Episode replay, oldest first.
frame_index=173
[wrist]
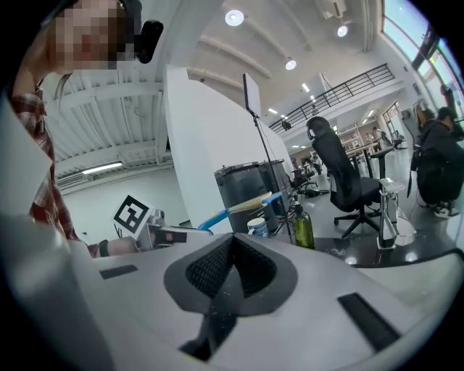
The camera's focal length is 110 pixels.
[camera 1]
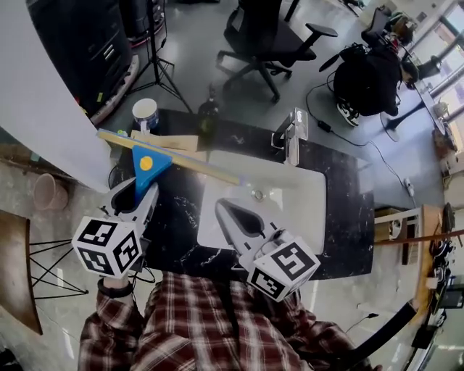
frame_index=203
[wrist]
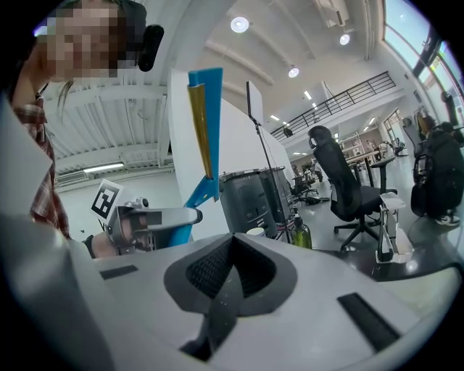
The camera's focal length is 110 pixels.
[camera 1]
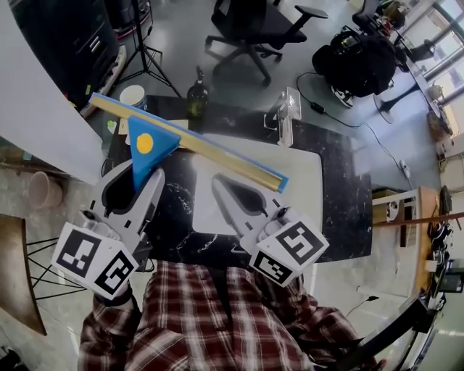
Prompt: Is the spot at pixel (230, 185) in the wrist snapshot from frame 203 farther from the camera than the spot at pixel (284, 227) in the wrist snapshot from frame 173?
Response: nope

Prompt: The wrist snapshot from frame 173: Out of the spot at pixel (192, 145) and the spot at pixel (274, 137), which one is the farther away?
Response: the spot at pixel (274, 137)

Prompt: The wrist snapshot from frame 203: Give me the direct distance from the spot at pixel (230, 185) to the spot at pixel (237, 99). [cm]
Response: roughly 629 cm

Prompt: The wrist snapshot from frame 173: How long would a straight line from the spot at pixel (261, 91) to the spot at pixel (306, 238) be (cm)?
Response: roughly 782 cm

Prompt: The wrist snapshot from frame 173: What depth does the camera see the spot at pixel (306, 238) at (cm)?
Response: roughly 28 cm

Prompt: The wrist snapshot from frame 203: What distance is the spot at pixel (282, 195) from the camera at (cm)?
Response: roughly 171 cm

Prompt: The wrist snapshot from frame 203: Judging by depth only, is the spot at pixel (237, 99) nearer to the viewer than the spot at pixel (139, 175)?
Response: nope

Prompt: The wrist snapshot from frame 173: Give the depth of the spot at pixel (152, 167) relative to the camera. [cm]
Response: roughly 355 cm

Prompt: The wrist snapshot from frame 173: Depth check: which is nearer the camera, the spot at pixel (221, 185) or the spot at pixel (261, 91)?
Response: the spot at pixel (221, 185)

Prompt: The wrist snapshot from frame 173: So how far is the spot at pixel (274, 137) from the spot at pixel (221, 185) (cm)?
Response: roughly 319 cm

